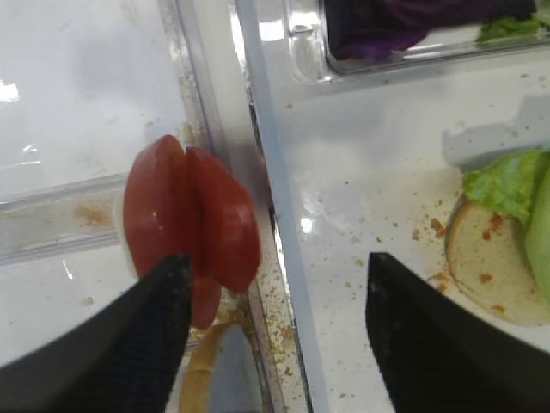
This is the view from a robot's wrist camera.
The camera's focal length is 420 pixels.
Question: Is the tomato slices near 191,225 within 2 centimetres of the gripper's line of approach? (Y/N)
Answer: N

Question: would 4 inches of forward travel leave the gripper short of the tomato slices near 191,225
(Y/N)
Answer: N

